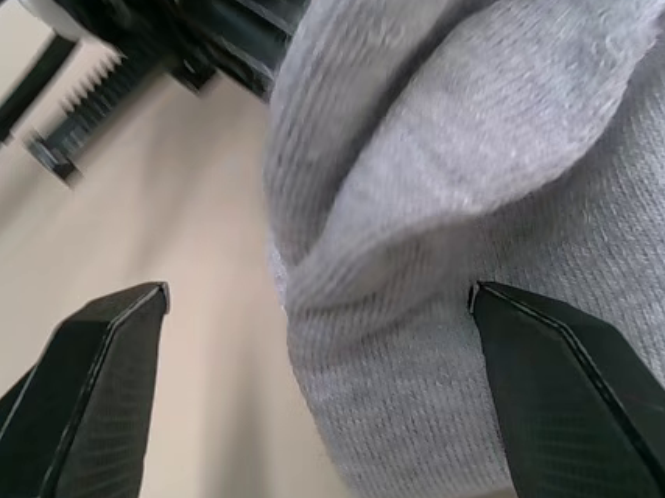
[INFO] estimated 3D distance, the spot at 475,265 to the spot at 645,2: 4.6cm
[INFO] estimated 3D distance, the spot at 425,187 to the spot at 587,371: 2.8cm
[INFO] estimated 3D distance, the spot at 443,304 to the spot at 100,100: 12.3cm
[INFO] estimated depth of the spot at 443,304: 10.4cm
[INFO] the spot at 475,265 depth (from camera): 10.4cm
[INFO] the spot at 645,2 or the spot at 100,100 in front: the spot at 645,2
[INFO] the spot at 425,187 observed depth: 7.4cm
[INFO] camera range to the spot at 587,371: 7.1cm
